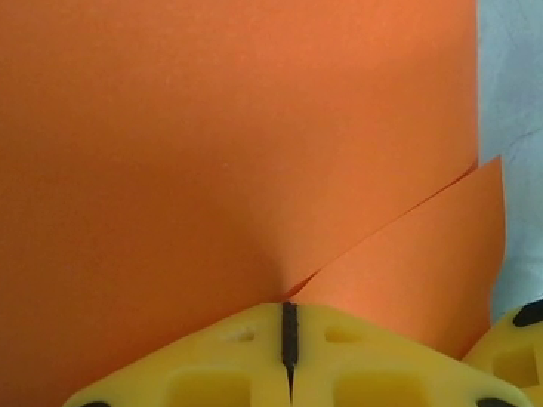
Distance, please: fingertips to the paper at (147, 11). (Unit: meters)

Right now, the paper at (147, 11) is 0.056 m from the gripper tips.

